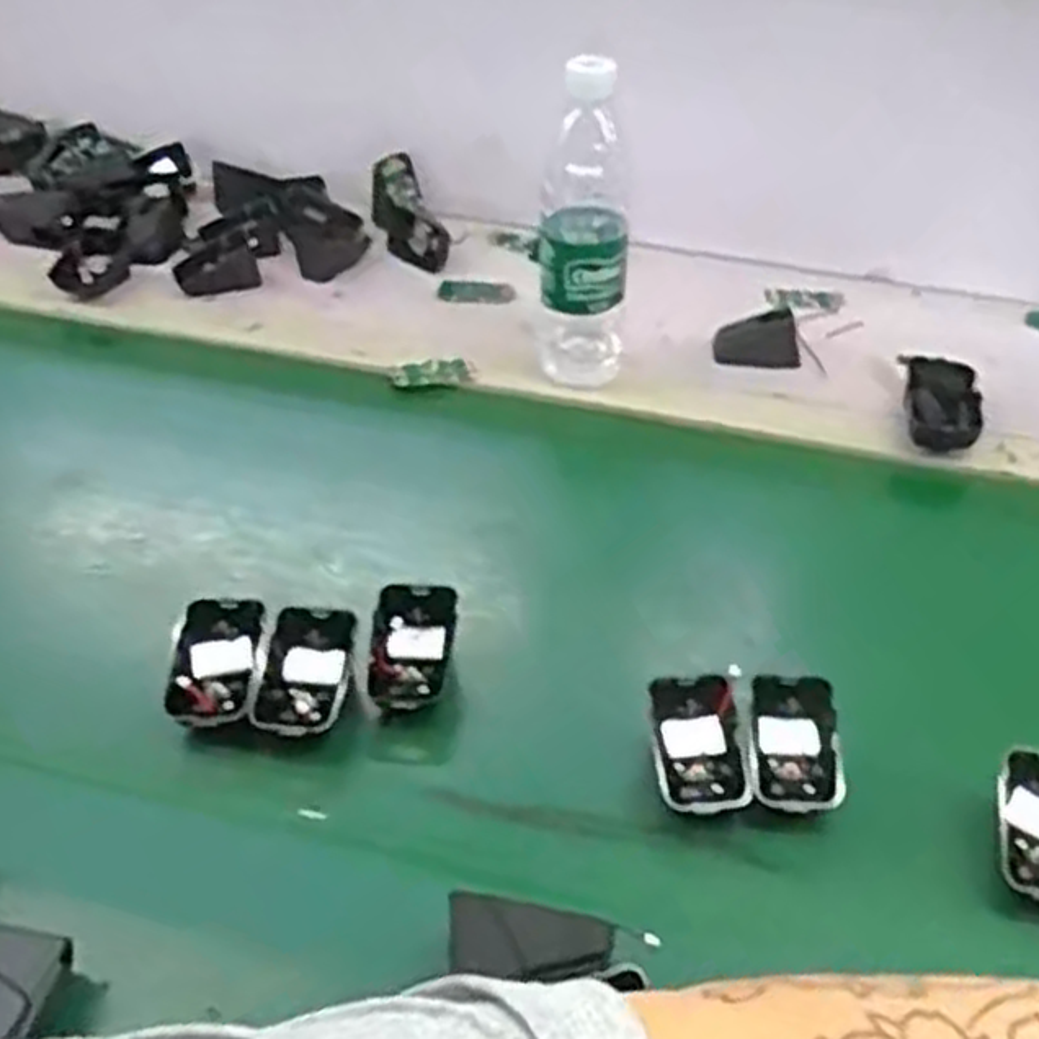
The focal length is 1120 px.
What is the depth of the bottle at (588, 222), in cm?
80.0
